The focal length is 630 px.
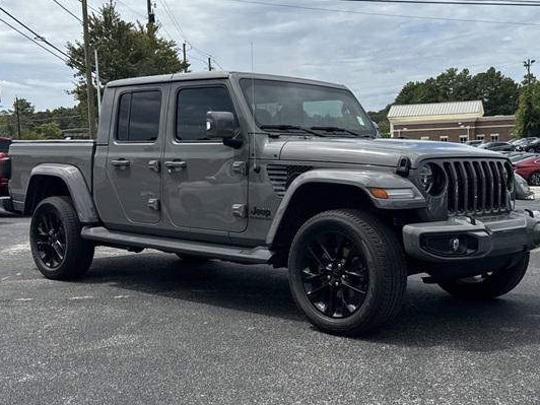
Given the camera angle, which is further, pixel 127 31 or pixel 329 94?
pixel 127 31

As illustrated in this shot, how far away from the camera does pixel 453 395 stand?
3362 millimetres

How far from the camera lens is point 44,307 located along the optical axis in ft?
18.1

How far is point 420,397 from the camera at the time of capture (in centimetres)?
335

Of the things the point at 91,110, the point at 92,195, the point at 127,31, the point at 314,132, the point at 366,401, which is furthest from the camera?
the point at 127,31

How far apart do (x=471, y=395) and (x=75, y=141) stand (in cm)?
488

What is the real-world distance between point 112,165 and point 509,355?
3.95 m

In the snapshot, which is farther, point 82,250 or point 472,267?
point 82,250

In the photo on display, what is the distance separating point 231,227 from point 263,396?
194 centimetres

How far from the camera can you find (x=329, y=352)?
4100mm

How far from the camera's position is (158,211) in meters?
5.68

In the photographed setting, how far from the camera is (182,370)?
384cm

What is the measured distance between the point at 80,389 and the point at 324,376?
140 cm

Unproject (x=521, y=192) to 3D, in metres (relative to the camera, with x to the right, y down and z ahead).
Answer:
(2.10, -0.09, 5.18)

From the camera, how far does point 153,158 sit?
5.71 metres

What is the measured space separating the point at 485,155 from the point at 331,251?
1425mm

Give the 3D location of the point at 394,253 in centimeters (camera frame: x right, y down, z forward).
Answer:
(84, 34, 418)

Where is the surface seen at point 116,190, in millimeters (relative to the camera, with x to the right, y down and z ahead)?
(-1476, -117, 6056)

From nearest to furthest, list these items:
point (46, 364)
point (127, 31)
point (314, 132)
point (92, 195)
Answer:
point (46, 364) → point (314, 132) → point (92, 195) → point (127, 31)

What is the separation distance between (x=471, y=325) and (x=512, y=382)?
3.93 ft

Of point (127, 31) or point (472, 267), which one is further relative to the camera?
point (127, 31)

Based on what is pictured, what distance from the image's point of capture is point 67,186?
6.44m

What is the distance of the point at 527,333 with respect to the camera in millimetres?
4475
